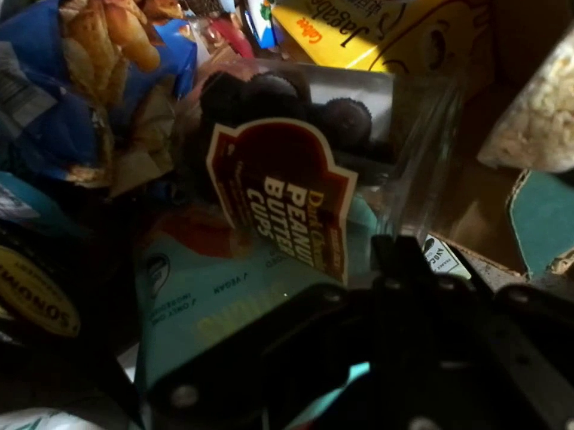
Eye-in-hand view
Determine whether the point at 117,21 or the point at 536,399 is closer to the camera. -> point at 536,399
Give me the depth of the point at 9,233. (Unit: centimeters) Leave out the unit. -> 27.0
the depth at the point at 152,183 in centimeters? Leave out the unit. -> 32.8
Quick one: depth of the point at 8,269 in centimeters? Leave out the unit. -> 25.5
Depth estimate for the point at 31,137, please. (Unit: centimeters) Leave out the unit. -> 25.5
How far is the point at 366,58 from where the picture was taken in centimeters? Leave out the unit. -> 27.3
